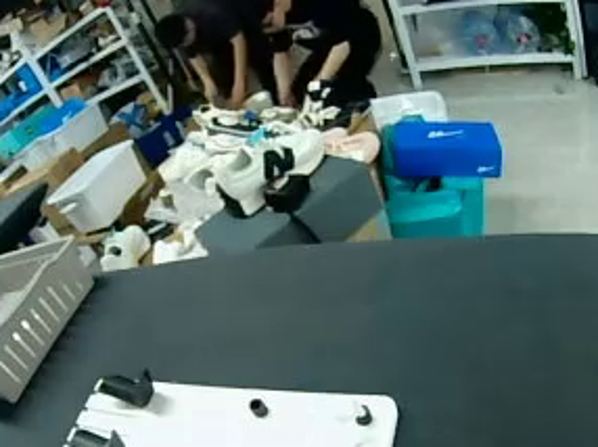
**Question:** Depth reading at the surface at (590, 124)?
**Answer:** Approx. 1.95 m

**Question:** Depth reading at the surface at (300, 312)?
**Answer:** Approx. 0.39 m

**Question:** Depth reading at the surface at (49, 145)?
**Answer:** Approx. 2.44 m

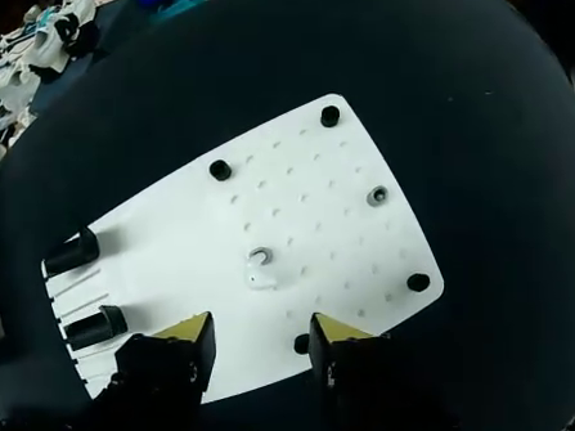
**Question:** Depth reading at the surface at (174, 148)?
**Answer:** Approx. 0.19 m

**Question:** Depth reading at the surface at (234, 350)?
**Answer:** Approx. 0.16 m

**Question:** Depth reading at the surface at (252, 84)?
**Answer:** Approx. 0.19 m

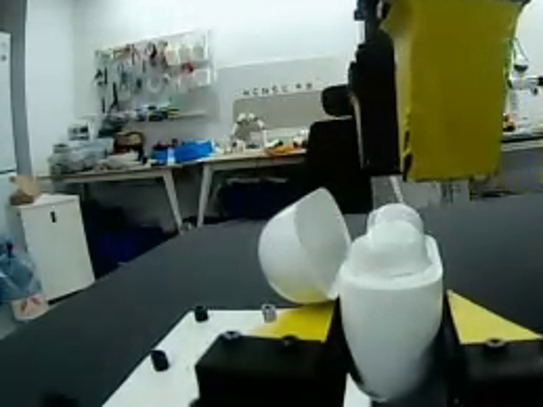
**Question:** Depth reading at the surface at (59, 236)?
**Answer:** Approx. 2.63 m

**Question:** Depth reading at the surface at (323, 137)?
**Answer:** Approx. 2.05 m

**Question:** Depth reading at the surface at (500, 290)?
**Answer:** Approx. 0.33 m

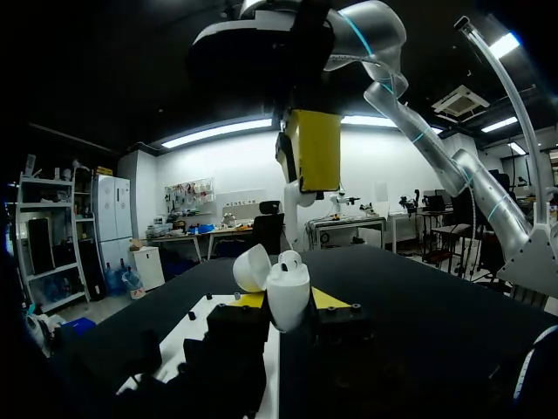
**Question:** Depth reading at the surface at (427, 247)?
**Answer:** Approx. 2.62 m

**Question:** Depth reading at the surface at (375, 240)?
**Answer:** Approx. 3.01 m

**Question:** Depth reading at the surface at (144, 242)?
**Answer:** Approx. 2.59 m

